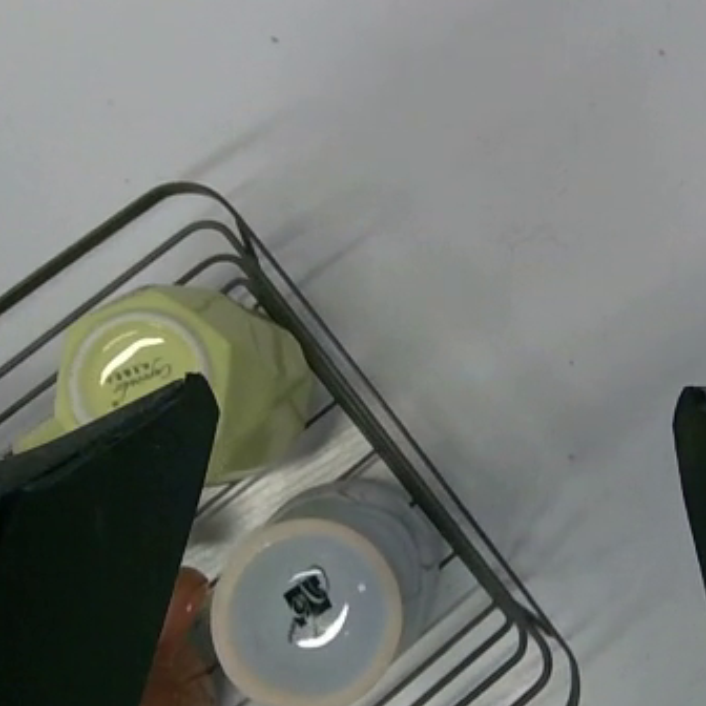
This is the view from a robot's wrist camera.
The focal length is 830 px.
Measured against the dish rack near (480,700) and the mug near (324,591), the gripper tips sit closer to the mug.
